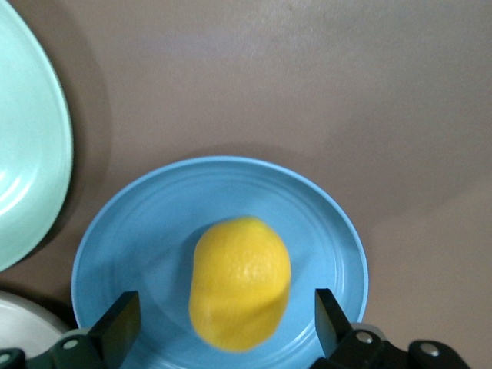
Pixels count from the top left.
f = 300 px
What's the fingertip-to-target distance if the target is the lemon at pixel (241, 264), in cm? Leave out the unit. -> 1.9
